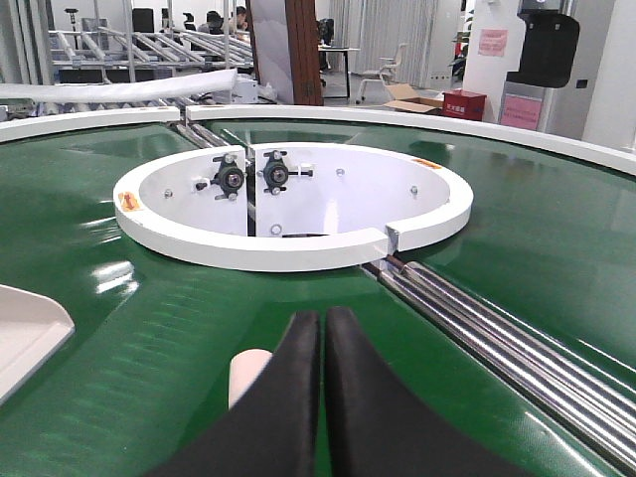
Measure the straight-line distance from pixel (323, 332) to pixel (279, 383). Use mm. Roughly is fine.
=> 24 mm
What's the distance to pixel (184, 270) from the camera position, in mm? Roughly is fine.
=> 650 mm
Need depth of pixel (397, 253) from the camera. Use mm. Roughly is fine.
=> 726 mm
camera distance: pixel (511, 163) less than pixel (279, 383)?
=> nope
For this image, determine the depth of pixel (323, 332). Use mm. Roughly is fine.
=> 106 mm
